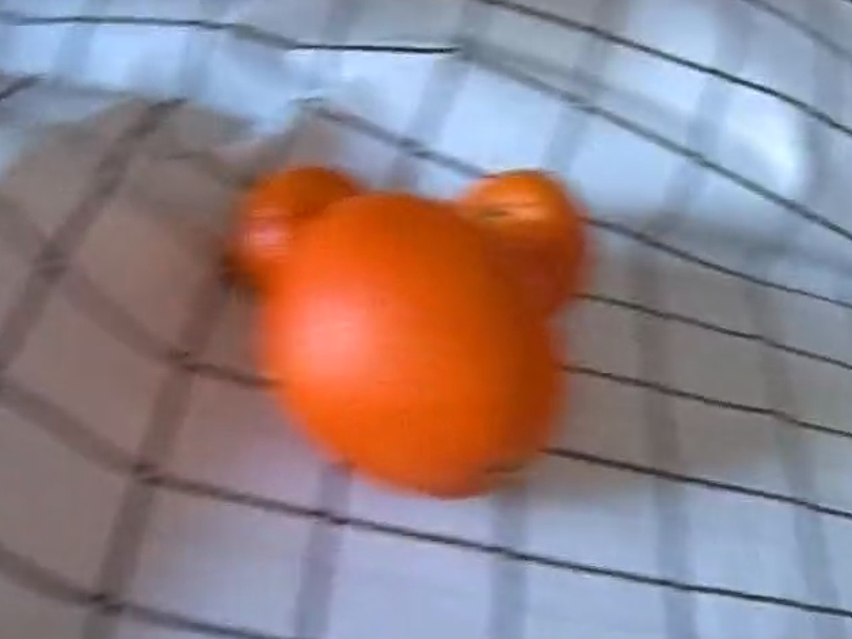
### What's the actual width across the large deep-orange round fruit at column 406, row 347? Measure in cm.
6.2 centimeters

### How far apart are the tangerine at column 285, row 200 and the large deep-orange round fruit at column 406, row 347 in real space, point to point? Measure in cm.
8.3 centimeters

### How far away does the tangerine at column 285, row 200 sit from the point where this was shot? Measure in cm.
27.6 centimeters

